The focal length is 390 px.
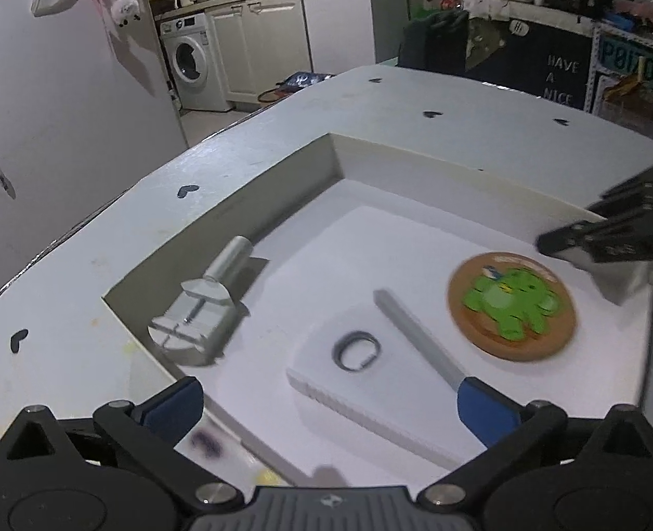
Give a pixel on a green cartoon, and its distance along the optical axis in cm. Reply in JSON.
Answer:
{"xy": [512, 312], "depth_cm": 24.5}

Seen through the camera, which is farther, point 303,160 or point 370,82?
point 370,82

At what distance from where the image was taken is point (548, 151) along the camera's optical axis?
427 mm

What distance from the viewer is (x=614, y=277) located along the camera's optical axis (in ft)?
0.84

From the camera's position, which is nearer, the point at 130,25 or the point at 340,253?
the point at 340,253

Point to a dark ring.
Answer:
[356,357]

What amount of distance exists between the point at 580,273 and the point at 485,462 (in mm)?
277

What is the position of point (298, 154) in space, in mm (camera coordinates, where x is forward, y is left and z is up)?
(361, 27, 106)

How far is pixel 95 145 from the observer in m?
0.96

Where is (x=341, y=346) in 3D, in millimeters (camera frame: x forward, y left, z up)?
(249, -10, -52)

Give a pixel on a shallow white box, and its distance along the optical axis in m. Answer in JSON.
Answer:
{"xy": [434, 166], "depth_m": 0.331}

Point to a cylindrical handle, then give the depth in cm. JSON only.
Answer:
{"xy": [229, 259], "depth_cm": 29.1}

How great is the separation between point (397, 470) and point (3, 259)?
1150 mm

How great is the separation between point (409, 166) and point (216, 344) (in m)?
0.23

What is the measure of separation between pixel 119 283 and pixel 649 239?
35.5 cm

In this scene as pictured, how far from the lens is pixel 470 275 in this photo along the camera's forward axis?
10.80 inches

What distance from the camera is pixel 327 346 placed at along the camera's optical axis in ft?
0.82

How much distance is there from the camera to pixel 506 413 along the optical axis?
0.10m

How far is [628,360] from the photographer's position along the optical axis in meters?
0.18

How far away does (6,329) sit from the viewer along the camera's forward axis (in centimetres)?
30.5

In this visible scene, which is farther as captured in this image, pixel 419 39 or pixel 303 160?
pixel 419 39
